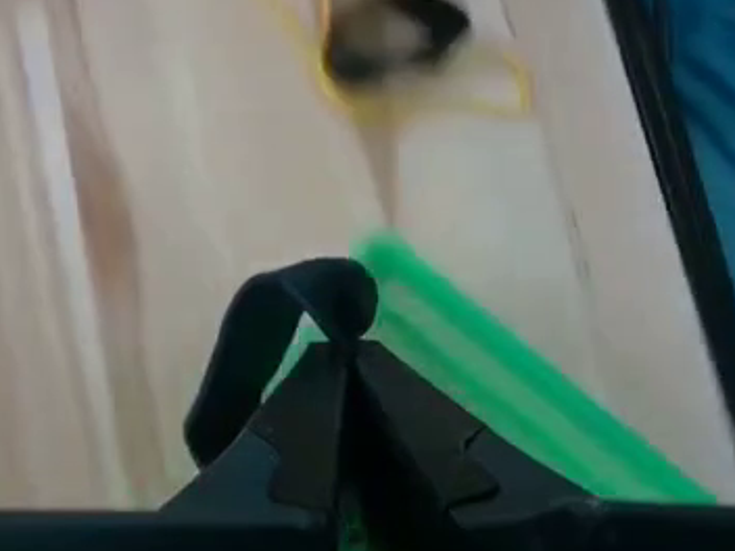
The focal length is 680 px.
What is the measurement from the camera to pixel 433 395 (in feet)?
0.282

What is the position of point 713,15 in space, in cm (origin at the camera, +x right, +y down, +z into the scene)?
(23.1, -17.6, 48.0)

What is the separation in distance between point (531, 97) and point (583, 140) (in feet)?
0.091

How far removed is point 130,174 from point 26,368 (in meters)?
0.069

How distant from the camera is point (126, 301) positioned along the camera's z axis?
0.208 m

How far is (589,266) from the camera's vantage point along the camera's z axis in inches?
10.77

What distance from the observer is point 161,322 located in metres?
0.211

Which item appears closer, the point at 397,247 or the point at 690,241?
the point at 397,247

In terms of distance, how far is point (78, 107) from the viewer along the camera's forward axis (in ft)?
0.693

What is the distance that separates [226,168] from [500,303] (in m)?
0.111

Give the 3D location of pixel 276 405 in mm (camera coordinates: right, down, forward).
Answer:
(-11, 15, 80)

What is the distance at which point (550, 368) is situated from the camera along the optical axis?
10.19 inches

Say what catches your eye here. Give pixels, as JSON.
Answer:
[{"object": "black band", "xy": [280, 328]}]

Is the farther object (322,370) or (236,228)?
(236,228)

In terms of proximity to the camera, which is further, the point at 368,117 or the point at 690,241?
the point at 690,241

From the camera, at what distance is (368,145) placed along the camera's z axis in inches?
9.72

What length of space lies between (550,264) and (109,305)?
0.162 m

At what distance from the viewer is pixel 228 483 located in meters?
0.061
